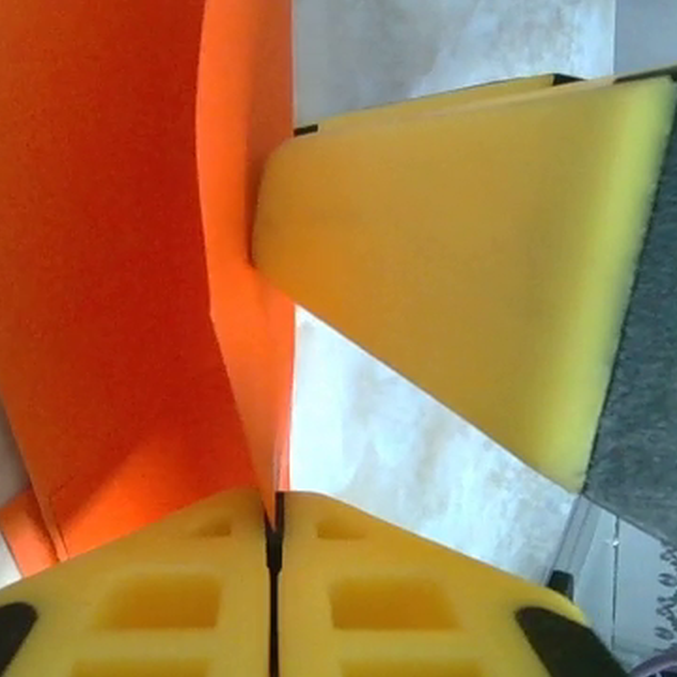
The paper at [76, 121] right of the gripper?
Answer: No
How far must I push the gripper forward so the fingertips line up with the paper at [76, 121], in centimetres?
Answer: 2.5
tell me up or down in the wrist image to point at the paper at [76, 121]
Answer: up
